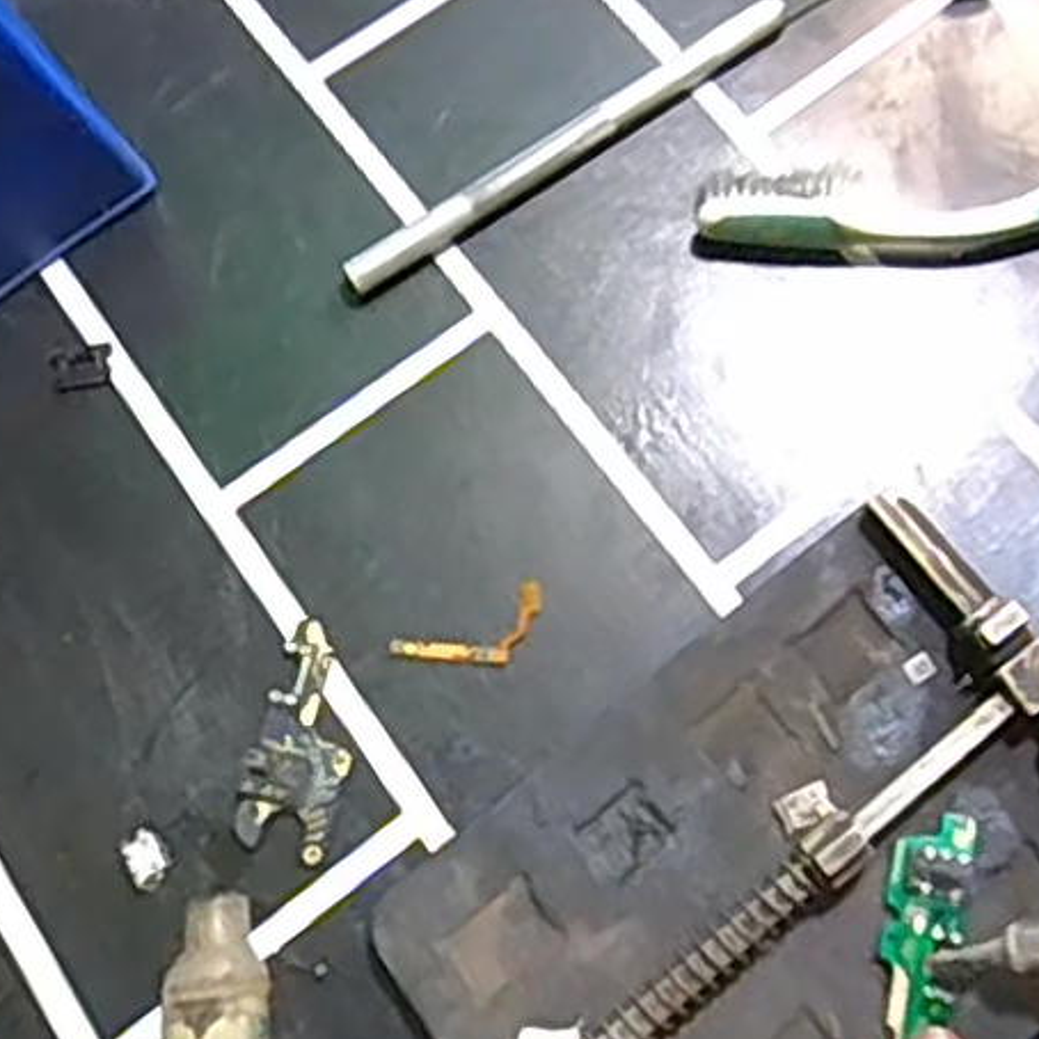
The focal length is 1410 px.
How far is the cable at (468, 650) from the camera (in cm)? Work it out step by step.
Edge pixels: (389, 656), (542, 589)
Physical size ≈ 3.3 cm
Size in pixels = √((542 − 389)² + (656 − 589)²) = 167 px
Depth = focal length × physical size ÷ size in pixels = 1410 × 3.3 ÷ 167 = 27.9 cm
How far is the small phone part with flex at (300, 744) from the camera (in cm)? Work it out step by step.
Edge pixels: (318, 620), (250, 852)
Physical size ≈ 4.6 cm
Size in pixels = √((318 − 250)² + (852 − 620)²) = 242 px
Depth = focal length × physical size ÷ size in pixels = 1410 × 4.6 ÷ 242 = 26.8 cm
